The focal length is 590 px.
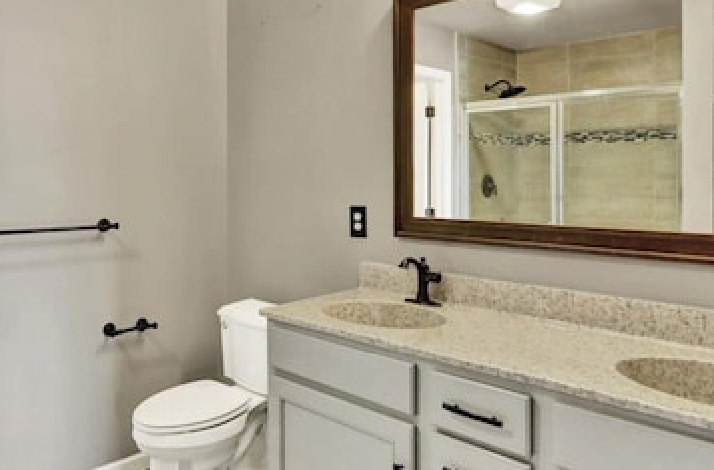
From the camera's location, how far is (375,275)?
2415mm

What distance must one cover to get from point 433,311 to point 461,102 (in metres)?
0.74

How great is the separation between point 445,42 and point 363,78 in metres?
0.36

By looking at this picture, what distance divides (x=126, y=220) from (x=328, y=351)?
124cm

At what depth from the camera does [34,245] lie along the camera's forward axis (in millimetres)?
2227

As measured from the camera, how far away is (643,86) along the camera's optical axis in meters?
1.83

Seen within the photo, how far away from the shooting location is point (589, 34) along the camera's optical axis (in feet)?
6.24

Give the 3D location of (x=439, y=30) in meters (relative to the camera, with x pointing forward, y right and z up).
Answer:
(2.19, 0.29, 0.75)

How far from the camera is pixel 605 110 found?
190cm

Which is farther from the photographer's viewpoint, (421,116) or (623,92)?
(421,116)

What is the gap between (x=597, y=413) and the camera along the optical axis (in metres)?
1.41

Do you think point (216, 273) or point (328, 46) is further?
point (216, 273)

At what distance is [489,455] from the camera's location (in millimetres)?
1570

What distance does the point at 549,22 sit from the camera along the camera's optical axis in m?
1.97

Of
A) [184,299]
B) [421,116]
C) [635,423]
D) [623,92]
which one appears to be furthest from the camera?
[184,299]

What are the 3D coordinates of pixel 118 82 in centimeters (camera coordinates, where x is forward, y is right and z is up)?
(245, -107, 68)

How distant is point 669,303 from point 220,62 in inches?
83.9

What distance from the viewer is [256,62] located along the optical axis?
277 cm

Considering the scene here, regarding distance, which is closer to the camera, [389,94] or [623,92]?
[623,92]

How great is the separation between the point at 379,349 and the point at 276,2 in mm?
1728

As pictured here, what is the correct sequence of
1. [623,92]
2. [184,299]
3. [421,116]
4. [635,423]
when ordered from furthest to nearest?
1. [184,299]
2. [421,116]
3. [623,92]
4. [635,423]

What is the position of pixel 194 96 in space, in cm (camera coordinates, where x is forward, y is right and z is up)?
(278, -81, 68)

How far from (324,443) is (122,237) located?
1300 millimetres
